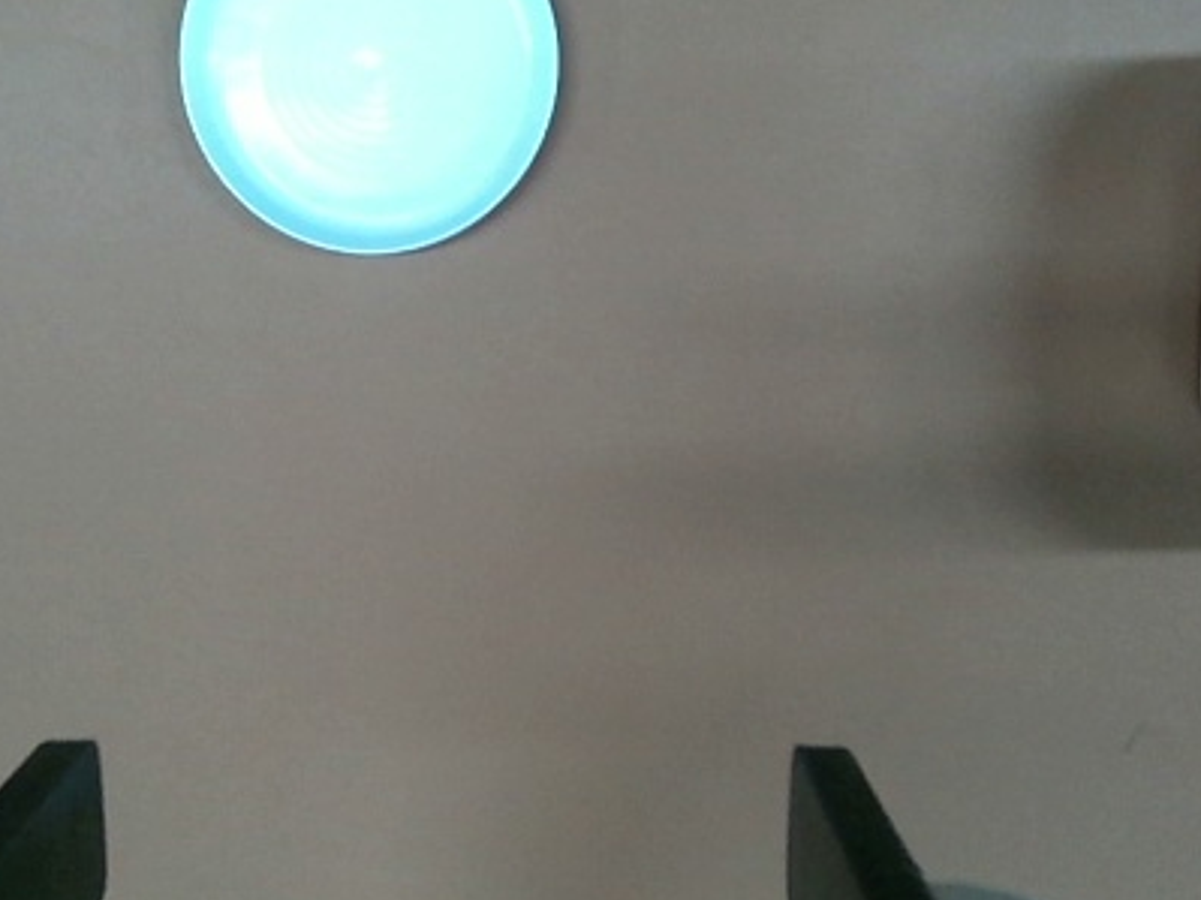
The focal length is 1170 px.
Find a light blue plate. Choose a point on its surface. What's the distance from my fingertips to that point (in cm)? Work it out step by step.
Where the fingertips would meet: at (445, 812), depth ≈ 16.4 cm
Light blue plate: at (371, 64), depth ≈ 58.5 cm
Ahead = object depth − fingertip depth = 58.5 − 16.4 = 42.1 cm
Right of the fingertips ≈ -6.3 cm
Down from the fingertips ≈ -21.6 cm
Straight-line distance = √(ahead² + right² + down²) = √(42.1² + (-6.3)² + (-21.6)²) = 47.7 cm
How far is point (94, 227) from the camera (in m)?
0.602
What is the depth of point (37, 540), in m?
0.626
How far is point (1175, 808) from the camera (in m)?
0.646
